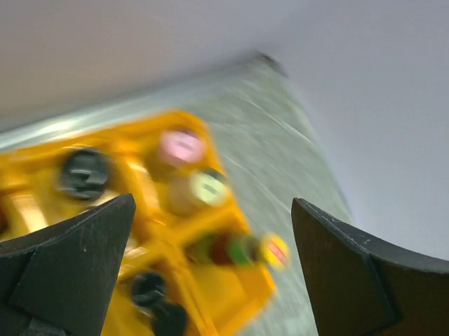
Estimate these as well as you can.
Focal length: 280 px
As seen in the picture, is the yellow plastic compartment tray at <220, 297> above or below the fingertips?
below
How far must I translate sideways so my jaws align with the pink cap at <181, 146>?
left: 5.0 cm
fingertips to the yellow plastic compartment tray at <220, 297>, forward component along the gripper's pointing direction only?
4.1 cm
